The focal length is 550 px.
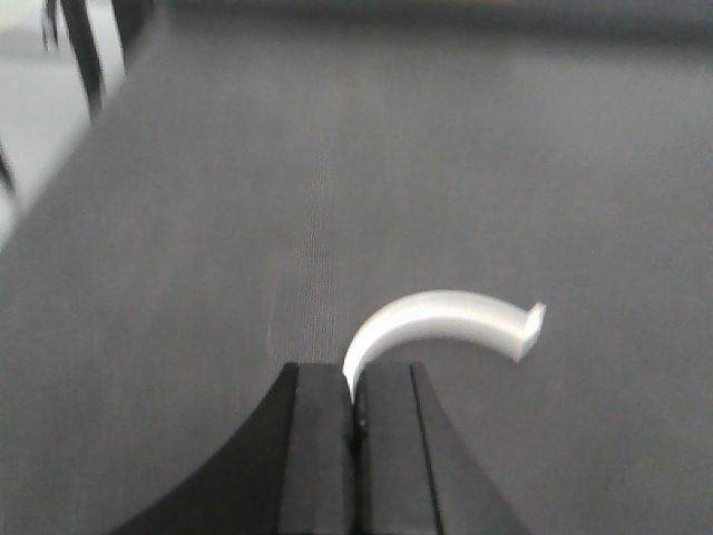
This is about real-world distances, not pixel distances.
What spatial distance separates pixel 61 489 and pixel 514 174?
0.443 metres

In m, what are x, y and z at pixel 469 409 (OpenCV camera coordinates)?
(0.080, 0.107, 0.355)

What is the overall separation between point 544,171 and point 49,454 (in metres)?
0.469

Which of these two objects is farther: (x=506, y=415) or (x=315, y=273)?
(x=315, y=273)

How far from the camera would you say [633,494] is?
324mm

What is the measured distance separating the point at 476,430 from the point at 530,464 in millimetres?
36

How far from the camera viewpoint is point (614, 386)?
377 millimetres

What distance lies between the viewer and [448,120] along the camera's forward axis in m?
0.592

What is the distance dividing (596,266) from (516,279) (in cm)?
7.3

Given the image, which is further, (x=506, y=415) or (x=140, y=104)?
(x=140, y=104)

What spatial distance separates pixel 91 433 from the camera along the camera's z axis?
1.080ft

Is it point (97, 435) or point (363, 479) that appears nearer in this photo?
point (363, 479)

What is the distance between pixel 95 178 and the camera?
0.491 metres

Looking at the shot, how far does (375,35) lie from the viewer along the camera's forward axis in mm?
732

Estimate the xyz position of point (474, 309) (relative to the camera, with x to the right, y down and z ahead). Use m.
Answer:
(0.096, 0.050, 0.411)

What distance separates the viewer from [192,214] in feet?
1.531

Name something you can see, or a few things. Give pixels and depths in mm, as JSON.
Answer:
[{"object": "white curved PVC pipe strip", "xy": [446, 312], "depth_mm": 407}]

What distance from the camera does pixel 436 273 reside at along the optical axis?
1.426 ft
